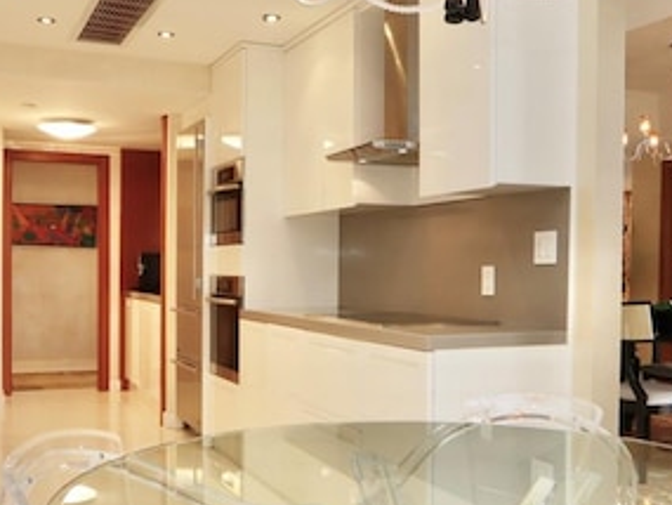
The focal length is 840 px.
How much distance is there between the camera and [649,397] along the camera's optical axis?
5107 millimetres

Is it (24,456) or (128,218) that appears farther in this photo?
(128,218)

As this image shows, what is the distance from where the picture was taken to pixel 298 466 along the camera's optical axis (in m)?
2.01

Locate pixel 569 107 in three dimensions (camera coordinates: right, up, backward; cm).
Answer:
(85, 53, -315)

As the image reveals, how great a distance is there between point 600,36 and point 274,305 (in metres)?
2.38

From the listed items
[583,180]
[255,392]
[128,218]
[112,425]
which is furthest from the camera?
[128,218]

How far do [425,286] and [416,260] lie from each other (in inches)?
6.2

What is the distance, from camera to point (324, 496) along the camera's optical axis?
5.72 feet

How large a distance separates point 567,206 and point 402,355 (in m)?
0.83

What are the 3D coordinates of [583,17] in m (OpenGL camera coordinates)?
(0.90, 0.85, -3.13)

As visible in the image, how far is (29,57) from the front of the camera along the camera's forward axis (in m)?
4.89

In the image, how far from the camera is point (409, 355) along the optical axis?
3.03 meters

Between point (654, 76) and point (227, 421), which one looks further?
point (654, 76)

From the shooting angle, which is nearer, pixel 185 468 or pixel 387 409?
pixel 185 468

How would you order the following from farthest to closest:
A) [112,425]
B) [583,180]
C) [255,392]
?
[112,425] → [255,392] → [583,180]

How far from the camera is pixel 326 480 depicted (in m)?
1.88

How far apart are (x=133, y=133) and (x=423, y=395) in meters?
4.98

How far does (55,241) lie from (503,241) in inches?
262

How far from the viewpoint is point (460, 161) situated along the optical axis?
3.19 m

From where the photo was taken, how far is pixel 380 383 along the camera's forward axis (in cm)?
324

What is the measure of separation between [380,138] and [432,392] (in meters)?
1.42

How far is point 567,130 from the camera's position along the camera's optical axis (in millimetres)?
3151

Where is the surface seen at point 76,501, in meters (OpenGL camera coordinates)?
(-0.52, -0.50, -1.63)
